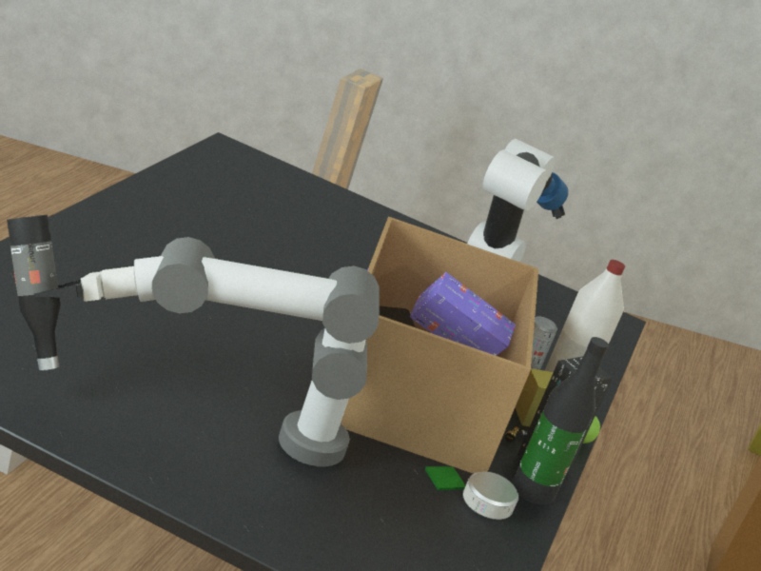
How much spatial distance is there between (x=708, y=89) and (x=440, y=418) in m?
2.973

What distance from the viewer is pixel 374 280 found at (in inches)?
73.99

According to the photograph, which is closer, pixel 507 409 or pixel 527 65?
pixel 507 409

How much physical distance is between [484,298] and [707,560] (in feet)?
5.638

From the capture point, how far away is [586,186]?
478.5cm

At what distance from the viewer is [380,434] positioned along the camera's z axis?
204.9cm

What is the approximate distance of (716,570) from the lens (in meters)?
3.438

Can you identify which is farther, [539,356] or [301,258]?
[301,258]

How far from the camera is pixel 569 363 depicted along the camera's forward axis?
2.056 m

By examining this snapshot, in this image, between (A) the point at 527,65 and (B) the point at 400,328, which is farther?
(A) the point at 527,65

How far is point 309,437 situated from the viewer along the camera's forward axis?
1.938 meters

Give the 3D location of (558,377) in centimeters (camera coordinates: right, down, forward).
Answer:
(29.9, 15.4, 205.6)

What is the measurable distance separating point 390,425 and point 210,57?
2.832 meters

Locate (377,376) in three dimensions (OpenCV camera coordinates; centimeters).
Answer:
(-0.5, 14.8, 200.3)

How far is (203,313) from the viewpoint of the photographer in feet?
7.356

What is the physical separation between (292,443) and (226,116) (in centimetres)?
292.6

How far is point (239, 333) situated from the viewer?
221.9 centimetres
